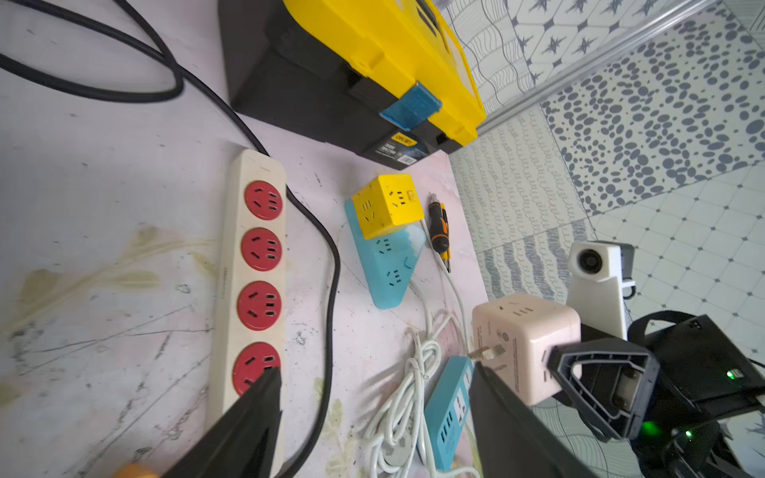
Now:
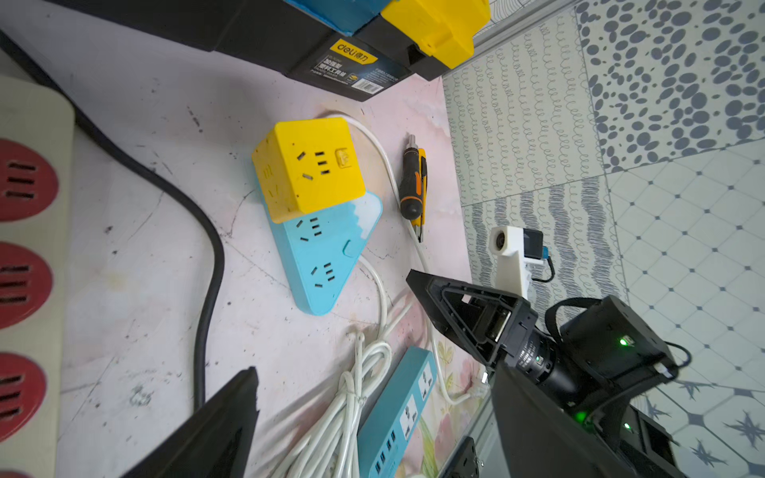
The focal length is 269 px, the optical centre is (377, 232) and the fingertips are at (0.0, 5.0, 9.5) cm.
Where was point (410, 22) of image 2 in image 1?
[442, 122]
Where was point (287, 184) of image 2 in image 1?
[384, 208]
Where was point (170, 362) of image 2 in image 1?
[312, 322]
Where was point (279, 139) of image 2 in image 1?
[380, 183]
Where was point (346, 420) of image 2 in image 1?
[417, 390]
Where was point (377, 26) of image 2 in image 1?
[423, 125]
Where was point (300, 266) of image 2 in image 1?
[380, 270]
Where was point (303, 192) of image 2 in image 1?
[393, 212]
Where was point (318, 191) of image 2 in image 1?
[400, 213]
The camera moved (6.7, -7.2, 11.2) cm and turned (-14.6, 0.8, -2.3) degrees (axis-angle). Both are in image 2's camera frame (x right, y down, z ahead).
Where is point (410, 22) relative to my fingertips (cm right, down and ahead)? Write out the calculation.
Match in image 1: (442, 122)
Lens distortion: small
With the camera's turn undone = (442, 122) rotated by (14.6, -0.8, 2.3) degrees = (454, 34)
Shift in x = 454 - 410 = 44 px
Pixels from centre = 454 - 377 = 77 px
Depth = (focal length × move right - pixels from centre × move ahead) / shift = (269 × 6.7 - 77 × 11.2) / 44 = (1802.3 - 862.4) / 44 = 939.9 / 44 = 21.4 cm
Right of the camera ≈ 2.6 cm
Down from the camera ≈ -15.7 cm
Offset = (right, down, depth) - fingertips = (2.6, -15.7, 21.4) - (0.0, 5.0, 9.5) = (2.6, -20.7, 11.9) cm
Between the fingers? no
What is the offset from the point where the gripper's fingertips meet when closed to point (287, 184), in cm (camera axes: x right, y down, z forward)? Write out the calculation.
Match in image 1: (384, 208)
Lens distortion: small
With the camera's turn undone = (384, 208) rotated by (14.6, -0.8, 2.3) degrees = (383, 136)
Shift in x = 383 - 287 = 96 px
Pixels from centre = 383 - 377 = 6 px
Depth = (focal length × move right - pixels from centre × move ahead) / shift = (269 × 6.7 - 6 × 11.2) / 96 = (1802.3 - 67.2) / 96 = 1735.1 / 96 = 18.1 cm
Right of the camera = (x - centre x) × depth / focal length = (287 - 377) × 18.1 / 269 = -6.1 cm
Down from the camera = (y - centre y) × depth / focal length = (184 - 232) × 18.1 / 269 = -3.2 cm
Offset = (right, down, depth) - fingertips = (-6.1, -3.2, 18.1) - (0.0, 5.0, 9.5) = (-6.1, -8.2, 8.6) cm
Between the fingers? no
